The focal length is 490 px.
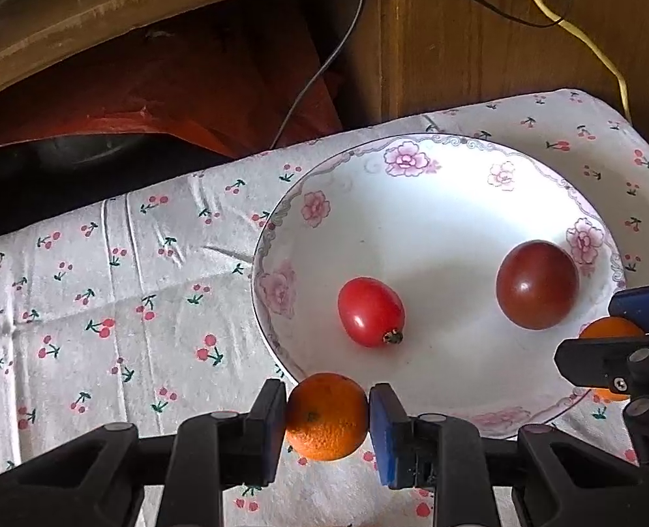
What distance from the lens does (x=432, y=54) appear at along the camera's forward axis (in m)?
0.303

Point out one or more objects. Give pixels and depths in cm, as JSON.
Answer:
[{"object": "glossy white floral bowl", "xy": [503, 177], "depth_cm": 26.7}, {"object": "worktop", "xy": [76, 284], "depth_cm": 27.0}, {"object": "smooth dark round tomato", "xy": [537, 284], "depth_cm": 20.2}, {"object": "red oval tomato", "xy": [371, 310], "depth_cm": 21.4}]

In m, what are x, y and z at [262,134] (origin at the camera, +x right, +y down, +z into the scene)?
(-0.050, -0.105, 0.382)

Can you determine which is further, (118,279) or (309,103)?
(309,103)

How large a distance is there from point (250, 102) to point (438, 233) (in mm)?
206

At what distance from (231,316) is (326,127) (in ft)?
0.753

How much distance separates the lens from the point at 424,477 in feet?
0.357

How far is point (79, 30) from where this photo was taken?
0.212 metres

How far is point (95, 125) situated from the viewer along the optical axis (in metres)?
0.301

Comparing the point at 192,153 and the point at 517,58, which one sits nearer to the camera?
the point at 517,58

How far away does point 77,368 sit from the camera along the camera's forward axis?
237mm

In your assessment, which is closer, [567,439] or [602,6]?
[567,439]

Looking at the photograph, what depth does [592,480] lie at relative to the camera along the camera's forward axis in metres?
0.074

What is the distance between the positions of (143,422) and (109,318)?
0.222 feet

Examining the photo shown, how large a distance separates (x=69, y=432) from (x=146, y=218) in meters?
0.138

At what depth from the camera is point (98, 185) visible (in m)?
0.360

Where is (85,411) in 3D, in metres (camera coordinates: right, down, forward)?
(-0.124, 0.076, 0.222)

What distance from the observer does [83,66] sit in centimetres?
33.0
